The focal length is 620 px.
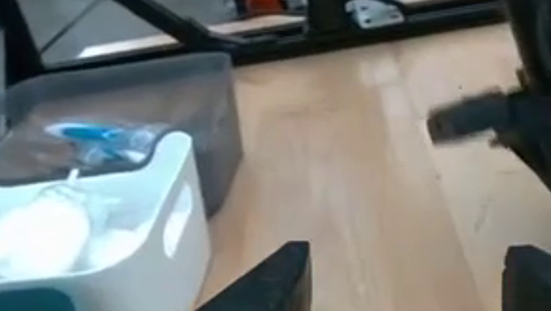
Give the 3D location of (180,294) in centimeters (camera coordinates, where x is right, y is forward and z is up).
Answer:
(-5.1, 34.1, -7.6)

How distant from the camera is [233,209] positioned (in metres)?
0.461

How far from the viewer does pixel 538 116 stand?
1.024 feet

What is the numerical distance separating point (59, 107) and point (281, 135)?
20.1cm

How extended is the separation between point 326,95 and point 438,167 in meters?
0.186

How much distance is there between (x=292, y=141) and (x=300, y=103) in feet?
0.249

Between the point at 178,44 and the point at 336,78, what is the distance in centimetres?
21.8

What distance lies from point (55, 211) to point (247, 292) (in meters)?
0.326

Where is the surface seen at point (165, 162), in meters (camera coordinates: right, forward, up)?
(-0.069, 0.400, -0.004)

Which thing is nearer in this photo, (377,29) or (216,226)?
(216,226)

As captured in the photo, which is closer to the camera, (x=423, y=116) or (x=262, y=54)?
(x=423, y=116)

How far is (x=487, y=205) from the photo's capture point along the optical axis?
393mm

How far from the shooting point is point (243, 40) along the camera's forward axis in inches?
28.75

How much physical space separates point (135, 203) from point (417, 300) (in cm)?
18.8

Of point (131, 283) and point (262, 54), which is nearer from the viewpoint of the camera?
point (131, 283)

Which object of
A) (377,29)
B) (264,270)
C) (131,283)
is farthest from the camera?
(377,29)

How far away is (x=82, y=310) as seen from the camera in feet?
0.940

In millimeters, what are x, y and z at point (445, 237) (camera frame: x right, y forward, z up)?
(108, 376, -52)

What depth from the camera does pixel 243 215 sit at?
1.476ft

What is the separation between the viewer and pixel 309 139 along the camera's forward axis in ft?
1.746

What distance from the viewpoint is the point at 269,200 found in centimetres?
46.0

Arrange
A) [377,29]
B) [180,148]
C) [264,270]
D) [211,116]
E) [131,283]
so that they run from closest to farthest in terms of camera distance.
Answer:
1. [264,270]
2. [131,283]
3. [180,148]
4. [211,116]
5. [377,29]

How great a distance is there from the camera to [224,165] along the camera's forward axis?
0.478 m
